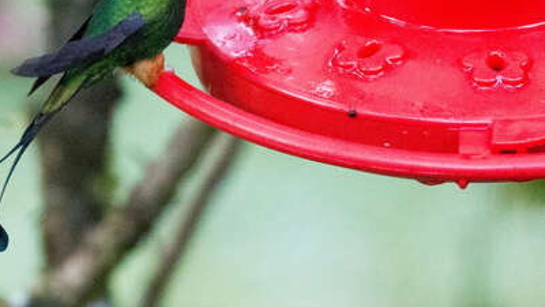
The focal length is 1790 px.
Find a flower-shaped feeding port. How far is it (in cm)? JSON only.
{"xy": [278, 15], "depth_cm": 42.0}
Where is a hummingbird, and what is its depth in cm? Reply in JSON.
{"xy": [105, 41], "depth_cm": 38.2}
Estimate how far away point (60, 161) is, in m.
0.556
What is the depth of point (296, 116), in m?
0.388
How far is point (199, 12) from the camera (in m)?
0.429
